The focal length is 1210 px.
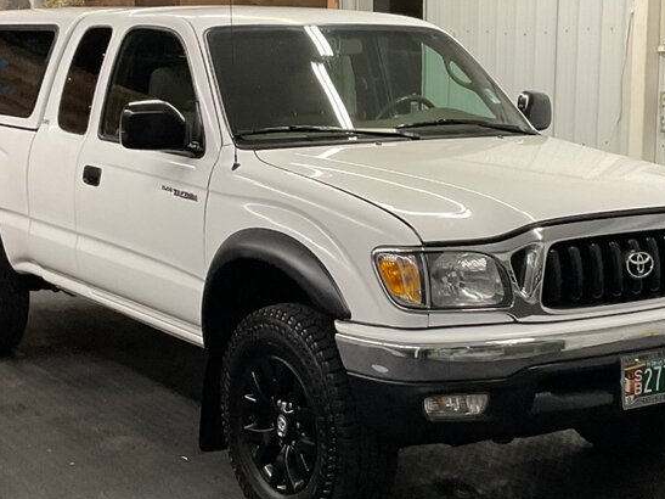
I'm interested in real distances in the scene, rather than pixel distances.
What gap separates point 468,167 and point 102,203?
166 cm

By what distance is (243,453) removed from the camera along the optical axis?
412 cm

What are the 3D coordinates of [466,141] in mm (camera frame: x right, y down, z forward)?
(507, -408, 4577)

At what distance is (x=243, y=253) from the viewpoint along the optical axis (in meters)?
3.98

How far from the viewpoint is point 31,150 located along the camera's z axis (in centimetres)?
557

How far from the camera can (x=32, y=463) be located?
470 centimetres

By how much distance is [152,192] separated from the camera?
15.2 ft

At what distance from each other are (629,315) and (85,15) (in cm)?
303

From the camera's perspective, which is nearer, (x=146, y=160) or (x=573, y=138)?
(x=146, y=160)

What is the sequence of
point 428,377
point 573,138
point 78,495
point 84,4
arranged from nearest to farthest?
1. point 428,377
2. point 78,495
3. point 573,138
4. point 84,4

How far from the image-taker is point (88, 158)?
200 inches

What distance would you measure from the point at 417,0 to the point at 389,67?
22.3ft

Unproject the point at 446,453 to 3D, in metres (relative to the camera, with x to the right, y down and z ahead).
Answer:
(0.46, 0.81, 4.79)

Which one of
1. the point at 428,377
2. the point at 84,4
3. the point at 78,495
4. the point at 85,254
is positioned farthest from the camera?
the point at 84,4

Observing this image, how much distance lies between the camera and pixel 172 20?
190 inches

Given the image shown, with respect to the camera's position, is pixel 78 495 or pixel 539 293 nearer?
pixel 539 293

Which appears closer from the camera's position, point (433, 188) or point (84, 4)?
point (433, 188)

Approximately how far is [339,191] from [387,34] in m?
1.57

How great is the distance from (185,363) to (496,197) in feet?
9.67

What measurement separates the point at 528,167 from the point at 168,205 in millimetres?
1356

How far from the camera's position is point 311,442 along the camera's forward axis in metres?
3.81

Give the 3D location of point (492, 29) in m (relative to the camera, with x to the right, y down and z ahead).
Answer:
(1.30, -1.78, 9.77)

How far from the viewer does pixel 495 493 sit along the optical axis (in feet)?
14.3
